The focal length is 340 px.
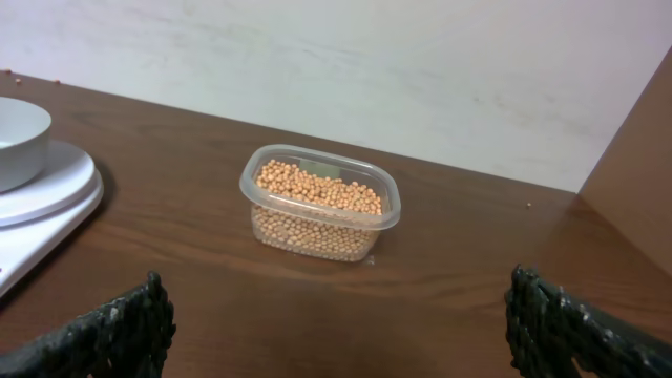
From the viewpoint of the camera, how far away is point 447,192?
0.543m

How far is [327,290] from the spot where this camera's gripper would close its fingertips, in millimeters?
229

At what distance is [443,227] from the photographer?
1.484 ft

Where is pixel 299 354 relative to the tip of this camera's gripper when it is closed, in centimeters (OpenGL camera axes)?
(-2.5, -9.1, -16.2)

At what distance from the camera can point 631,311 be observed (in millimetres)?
390

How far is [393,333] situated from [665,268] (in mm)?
491

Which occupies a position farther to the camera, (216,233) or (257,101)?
(257,101)

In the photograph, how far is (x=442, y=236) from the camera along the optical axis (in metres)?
0.432

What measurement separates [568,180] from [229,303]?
689 millimetres

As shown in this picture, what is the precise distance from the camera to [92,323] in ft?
0.235

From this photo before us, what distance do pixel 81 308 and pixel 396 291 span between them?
0.862 ft

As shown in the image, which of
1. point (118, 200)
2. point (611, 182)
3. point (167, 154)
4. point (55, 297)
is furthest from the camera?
point (611, 182)

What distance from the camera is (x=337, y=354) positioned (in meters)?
0.263

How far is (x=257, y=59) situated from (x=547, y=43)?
1.545ft

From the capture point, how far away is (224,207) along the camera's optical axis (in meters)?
0.386

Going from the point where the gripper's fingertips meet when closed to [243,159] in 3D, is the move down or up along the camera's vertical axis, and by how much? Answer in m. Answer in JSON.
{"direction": "up", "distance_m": 0.075}

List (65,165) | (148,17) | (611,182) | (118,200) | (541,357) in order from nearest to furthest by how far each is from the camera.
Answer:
1. (541,357)
2. (65,165)
3. (118,200)
4. (148,17)
5. (611,182)

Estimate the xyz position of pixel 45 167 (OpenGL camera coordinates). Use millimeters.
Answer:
(-263, 18, -310)

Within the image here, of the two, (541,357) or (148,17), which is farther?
(148,17)

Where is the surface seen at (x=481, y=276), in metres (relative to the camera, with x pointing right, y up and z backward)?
(0.167, -0.100, -0.381)

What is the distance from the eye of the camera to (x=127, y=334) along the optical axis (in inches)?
3.09

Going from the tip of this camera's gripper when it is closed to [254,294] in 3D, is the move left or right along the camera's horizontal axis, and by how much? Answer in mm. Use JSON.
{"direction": "left", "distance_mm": 67}

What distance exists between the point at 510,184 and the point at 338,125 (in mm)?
337

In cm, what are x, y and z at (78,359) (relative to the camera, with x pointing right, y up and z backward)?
(-4.9, -3.3, -6.5)

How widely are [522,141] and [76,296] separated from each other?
0.684 metres

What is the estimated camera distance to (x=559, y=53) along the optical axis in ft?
1.825

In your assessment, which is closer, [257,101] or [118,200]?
[118,200]
